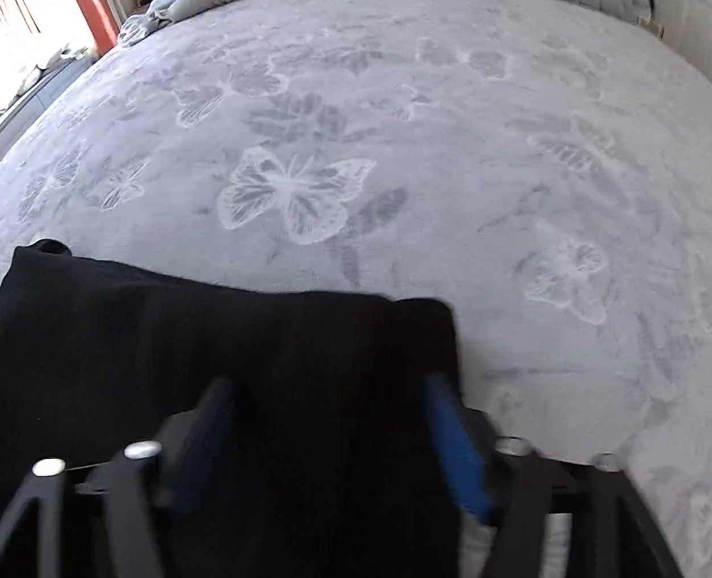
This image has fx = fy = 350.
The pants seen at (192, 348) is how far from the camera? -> 11.9 cm
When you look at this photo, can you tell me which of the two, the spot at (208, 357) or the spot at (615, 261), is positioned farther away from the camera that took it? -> the spot at (615, 261)
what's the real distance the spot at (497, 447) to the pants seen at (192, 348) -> 10.6 cm
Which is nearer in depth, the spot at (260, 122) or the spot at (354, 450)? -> the spot at (354, 450)
